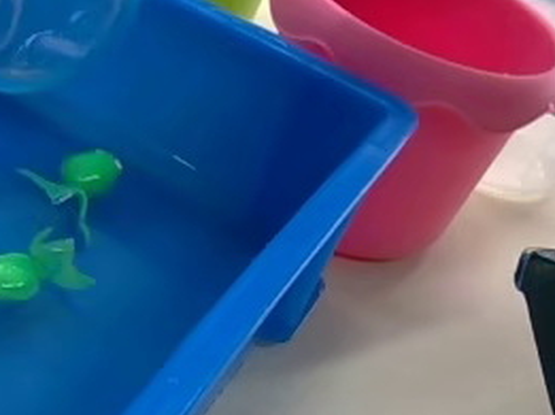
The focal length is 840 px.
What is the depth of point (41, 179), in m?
0.291
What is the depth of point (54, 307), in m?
0.249
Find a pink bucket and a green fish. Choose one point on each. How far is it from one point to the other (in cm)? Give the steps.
Pink bucket: at (483, 81), depth ≈ 27.3 cm
Green fish: at (92, 173), depth ≈ 28.6 cm
Gap in the image plane ≈ 13.3 cm
Depth gap = 28.6 - 27.3 = 1.3 cm
Distance = sqrt(gap in the image plane^2 + depth gap^2) = sqrt(13.3^2 + 1.3^2) = 13.4 cm
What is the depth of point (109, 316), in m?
0.254
